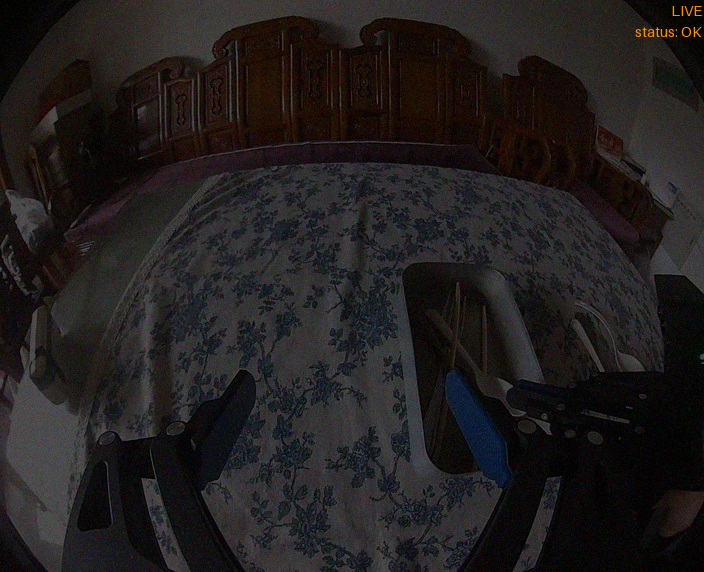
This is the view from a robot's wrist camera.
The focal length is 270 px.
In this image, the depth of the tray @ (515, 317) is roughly 23.8cm.
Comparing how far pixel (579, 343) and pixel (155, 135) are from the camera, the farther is pixel (155, 135).
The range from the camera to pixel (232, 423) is 8.6cm.
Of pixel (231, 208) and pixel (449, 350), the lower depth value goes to pixel (449, 350).
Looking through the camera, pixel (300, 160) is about 89.0cm away.
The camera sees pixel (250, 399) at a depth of 10.4cm.
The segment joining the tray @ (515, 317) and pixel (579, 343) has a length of 15.1cm.
